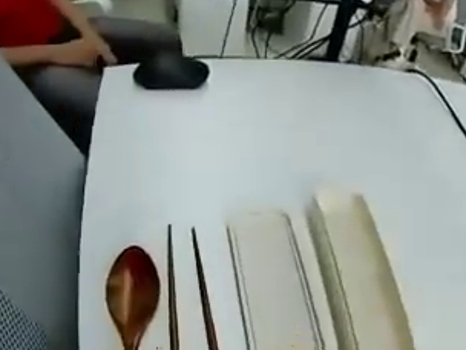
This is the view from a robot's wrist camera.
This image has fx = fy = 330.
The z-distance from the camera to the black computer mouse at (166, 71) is 392 mm.
